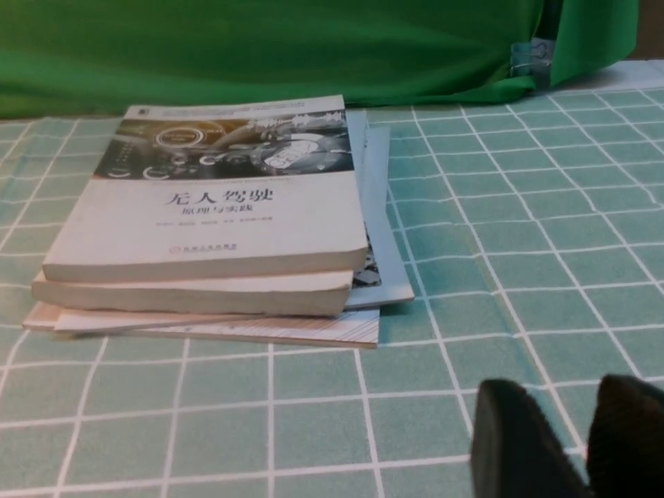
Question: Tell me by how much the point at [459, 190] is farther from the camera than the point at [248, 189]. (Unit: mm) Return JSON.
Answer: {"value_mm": 76}

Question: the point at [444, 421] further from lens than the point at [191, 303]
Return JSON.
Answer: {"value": false}

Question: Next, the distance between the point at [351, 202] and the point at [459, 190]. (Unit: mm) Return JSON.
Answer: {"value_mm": 131}

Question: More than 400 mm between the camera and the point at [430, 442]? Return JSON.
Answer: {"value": false}

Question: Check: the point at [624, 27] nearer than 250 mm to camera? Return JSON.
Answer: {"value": false}

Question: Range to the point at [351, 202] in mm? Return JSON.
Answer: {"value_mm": 392}

